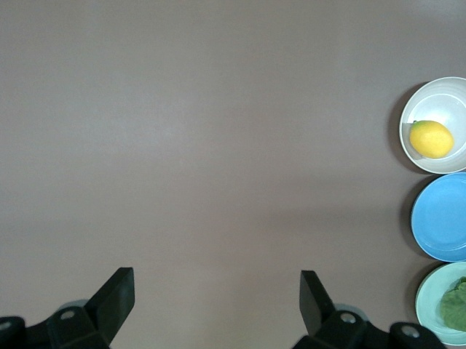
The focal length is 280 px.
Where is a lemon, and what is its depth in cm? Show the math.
Position in the image: (431, 138)
Edge pixels: (432, 121), (432, 158)
Apparent span = 158 - 121 = 37 px
Physical span ≈ 7.3 cm
Depth = focal length × physical span / apparent span = 280 × 7.3 / 37 = 55.2 cm
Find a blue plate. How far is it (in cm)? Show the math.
Position in the image: (439, 210)
Edge pixels: (438, 178), (438, 259)
Apparent span = 259 - 178 = 81 px
Physical span ≈ 17.7 cm
Depth = focal length × physical span / apparent span = 280 × 17.7 / 81 = 61.2 cm
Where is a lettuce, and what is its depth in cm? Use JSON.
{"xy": [453, 299], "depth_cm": 62.2}
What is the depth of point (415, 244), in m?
0.625
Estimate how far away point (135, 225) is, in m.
0.617
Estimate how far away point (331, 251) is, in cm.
62.6
